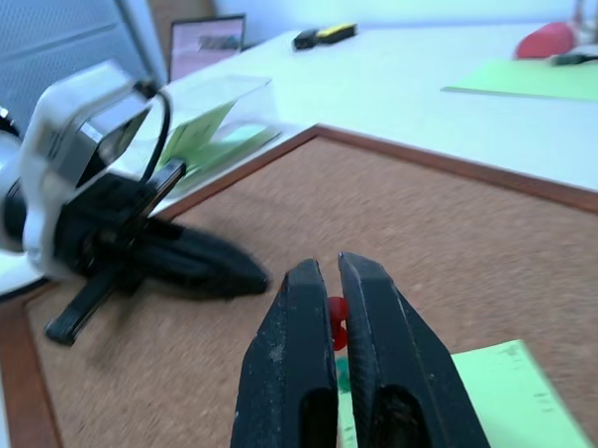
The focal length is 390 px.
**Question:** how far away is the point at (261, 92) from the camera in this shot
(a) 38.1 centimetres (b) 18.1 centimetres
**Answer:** (a) 38.1 centimetres

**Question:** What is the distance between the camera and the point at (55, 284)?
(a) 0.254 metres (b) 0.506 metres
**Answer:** (a) 0.254 metres

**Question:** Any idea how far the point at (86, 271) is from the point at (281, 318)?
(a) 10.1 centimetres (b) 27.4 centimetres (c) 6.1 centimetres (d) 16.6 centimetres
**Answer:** (d) 16.6 centimetres

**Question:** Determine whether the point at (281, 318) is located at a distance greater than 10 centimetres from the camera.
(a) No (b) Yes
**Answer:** (a) No

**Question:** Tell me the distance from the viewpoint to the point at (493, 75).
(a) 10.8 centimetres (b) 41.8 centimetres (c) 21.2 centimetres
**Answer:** (b) 41.8 centimetres

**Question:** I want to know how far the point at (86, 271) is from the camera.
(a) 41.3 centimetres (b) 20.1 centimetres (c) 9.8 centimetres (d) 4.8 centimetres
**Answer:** (b) 20.1 centimetres

